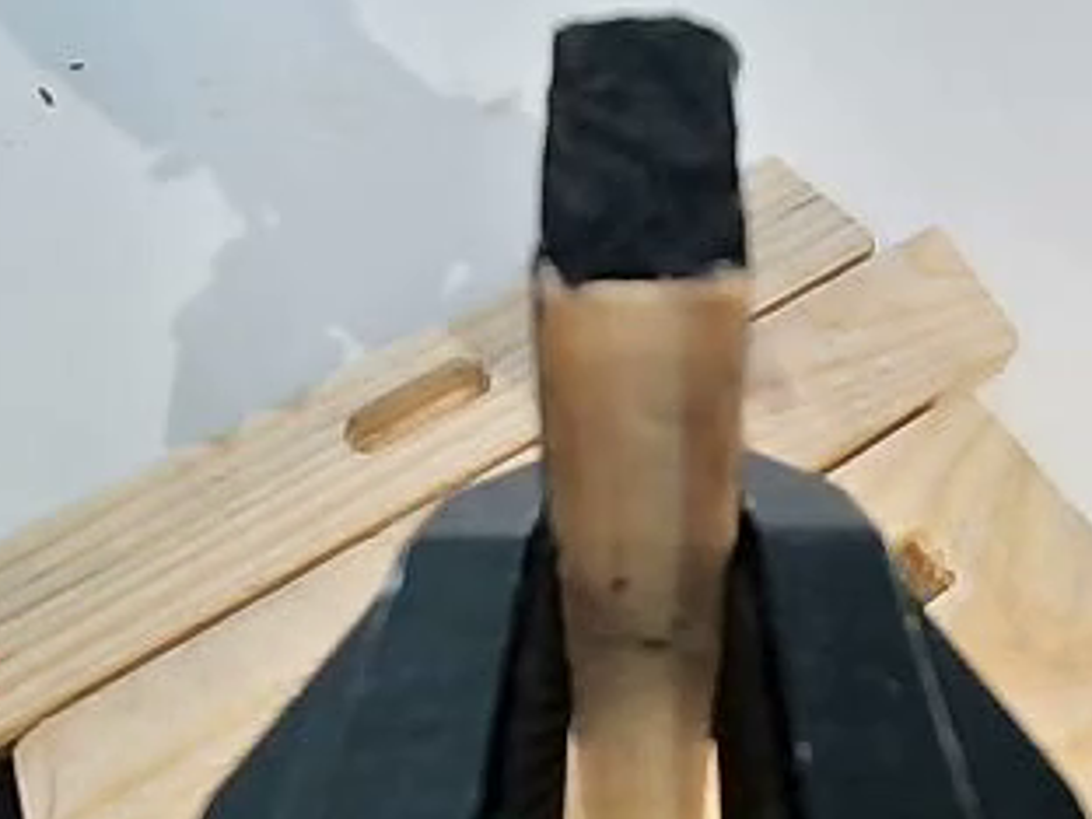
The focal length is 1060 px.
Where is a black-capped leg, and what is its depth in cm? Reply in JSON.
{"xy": [645, 334], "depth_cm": 6.7}
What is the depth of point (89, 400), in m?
0.231
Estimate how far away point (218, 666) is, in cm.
18.7
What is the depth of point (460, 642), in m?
0.073
